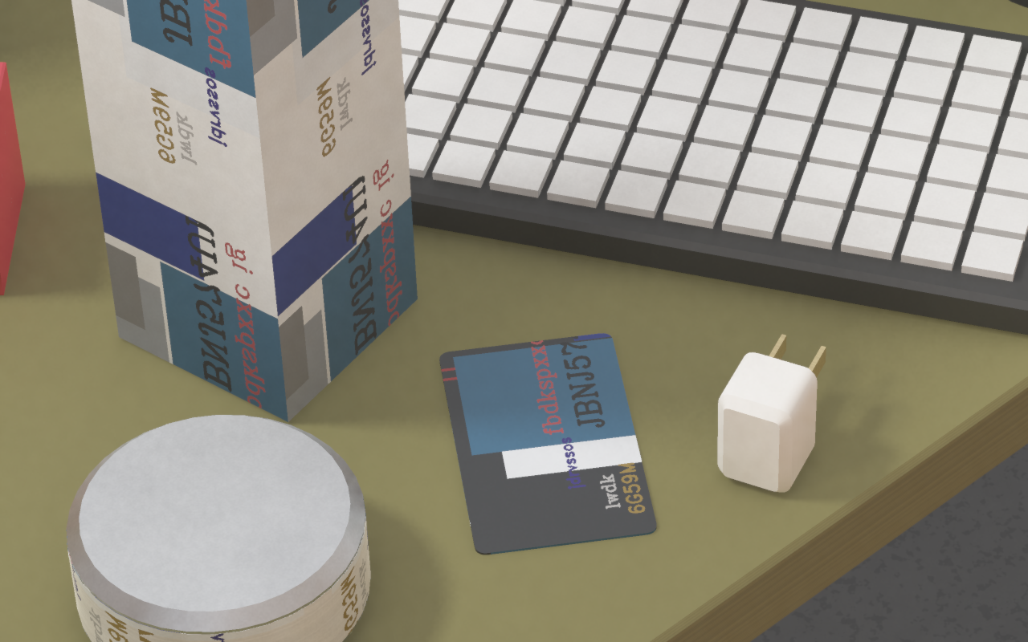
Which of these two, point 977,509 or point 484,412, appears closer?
point 484,412

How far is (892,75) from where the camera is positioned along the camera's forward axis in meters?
1.227

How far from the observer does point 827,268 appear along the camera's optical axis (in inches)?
45.71

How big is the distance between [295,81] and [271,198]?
0.120ft

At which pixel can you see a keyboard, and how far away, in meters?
[732,144], 1.200 meters

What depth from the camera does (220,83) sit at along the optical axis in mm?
1055

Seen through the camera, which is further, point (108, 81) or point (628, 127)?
point (628, 127)

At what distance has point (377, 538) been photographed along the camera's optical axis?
3.616ft

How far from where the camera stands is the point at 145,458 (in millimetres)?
1079

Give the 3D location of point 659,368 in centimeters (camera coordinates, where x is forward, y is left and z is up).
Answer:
(115.0, -4.5, -1.5)

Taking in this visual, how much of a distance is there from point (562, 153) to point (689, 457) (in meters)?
0.130

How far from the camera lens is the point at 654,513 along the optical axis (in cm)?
110.5

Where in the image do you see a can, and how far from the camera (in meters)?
[220,537], 1.056 meters

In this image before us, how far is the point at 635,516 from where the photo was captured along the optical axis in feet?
3.623

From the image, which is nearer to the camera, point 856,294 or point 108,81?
point 108,81

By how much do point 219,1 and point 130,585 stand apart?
0.164 m

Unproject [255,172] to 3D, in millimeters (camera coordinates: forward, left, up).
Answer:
(1070, 74, 42)

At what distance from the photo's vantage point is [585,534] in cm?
109.9

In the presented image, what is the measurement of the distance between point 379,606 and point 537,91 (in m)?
0.215
